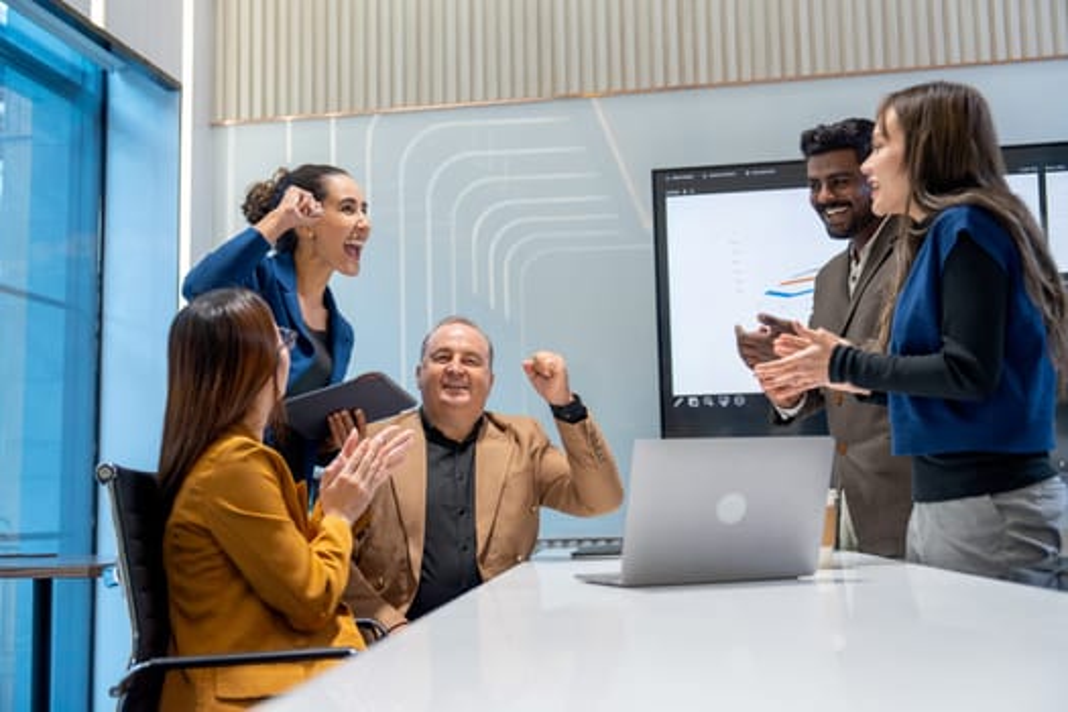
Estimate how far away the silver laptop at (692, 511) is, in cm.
152.3
